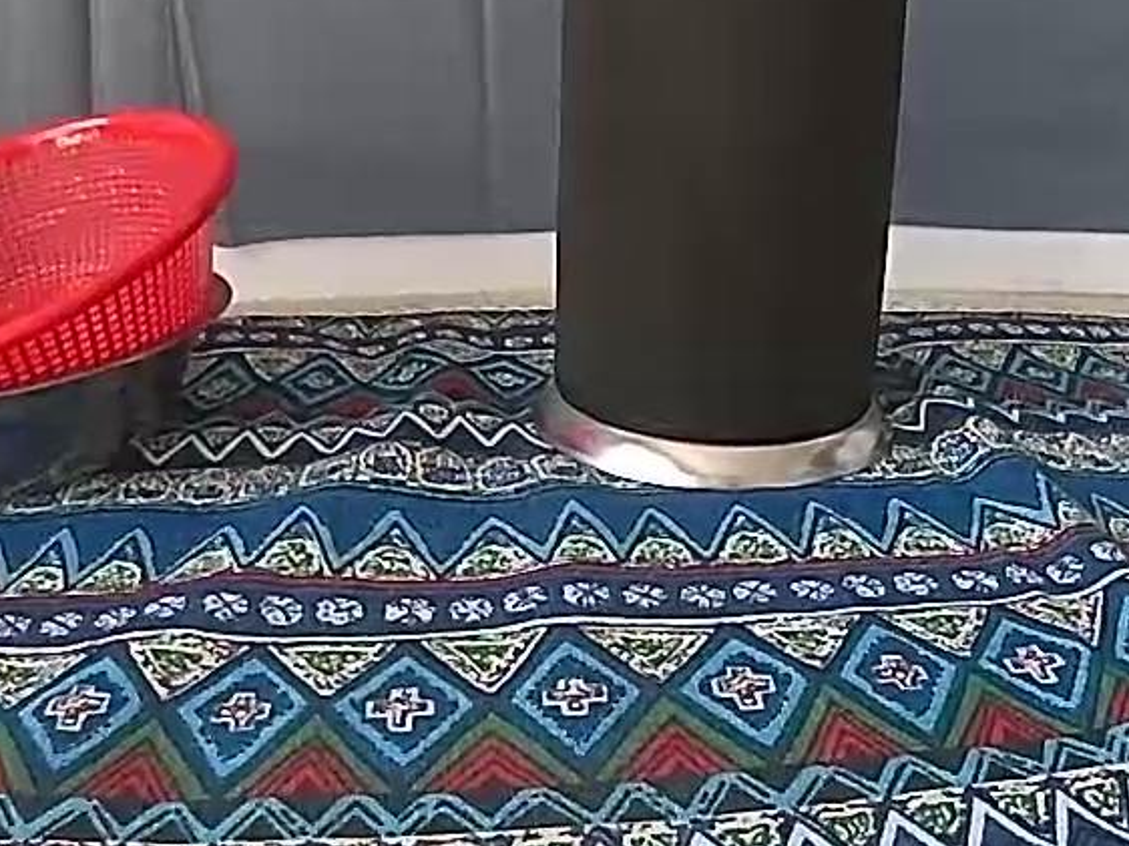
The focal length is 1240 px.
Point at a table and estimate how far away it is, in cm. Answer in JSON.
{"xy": [627, 623], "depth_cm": 29.6}
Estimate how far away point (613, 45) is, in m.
0.34
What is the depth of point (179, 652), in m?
0.27
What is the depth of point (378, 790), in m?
0.24
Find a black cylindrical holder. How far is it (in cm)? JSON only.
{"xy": [732, 201], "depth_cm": 34.5}
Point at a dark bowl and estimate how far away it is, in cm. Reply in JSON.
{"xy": [5, 433], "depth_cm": 32.1}
